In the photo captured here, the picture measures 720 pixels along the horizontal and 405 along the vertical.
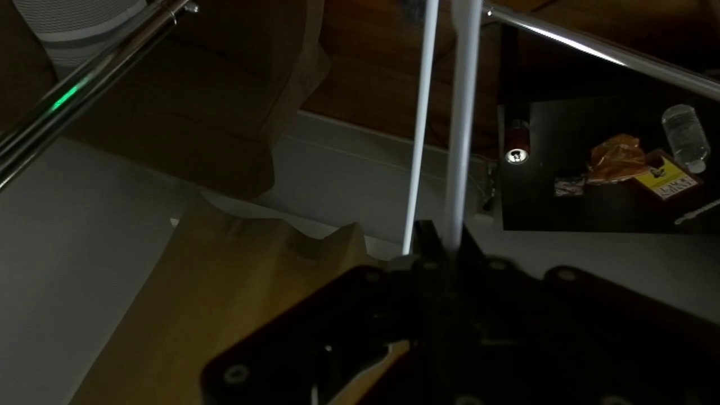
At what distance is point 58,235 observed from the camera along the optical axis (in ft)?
4.027

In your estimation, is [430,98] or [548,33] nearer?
[548,33]

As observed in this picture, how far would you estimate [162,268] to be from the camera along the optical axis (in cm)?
115.3

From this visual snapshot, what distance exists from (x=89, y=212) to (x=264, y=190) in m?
0.560

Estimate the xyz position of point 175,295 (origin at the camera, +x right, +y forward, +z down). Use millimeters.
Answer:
(-503, 1106, 244)

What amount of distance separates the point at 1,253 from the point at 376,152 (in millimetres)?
1264

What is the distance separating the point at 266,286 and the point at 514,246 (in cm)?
89.5

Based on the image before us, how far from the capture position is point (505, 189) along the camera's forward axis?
51.38 inches

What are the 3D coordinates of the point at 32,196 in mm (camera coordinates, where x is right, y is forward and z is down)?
(-1030, 1287, -23)

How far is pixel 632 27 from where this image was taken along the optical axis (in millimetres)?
1270

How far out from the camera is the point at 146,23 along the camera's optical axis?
0.338 metres

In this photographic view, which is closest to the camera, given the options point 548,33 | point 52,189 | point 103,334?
point 548,33

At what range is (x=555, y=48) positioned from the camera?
1361 mm

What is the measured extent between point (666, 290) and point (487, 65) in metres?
0.990

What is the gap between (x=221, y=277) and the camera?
1.168m

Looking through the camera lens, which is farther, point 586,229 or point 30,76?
point 586,229

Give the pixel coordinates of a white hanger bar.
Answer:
(462, 124)

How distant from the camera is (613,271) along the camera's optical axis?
1455mm
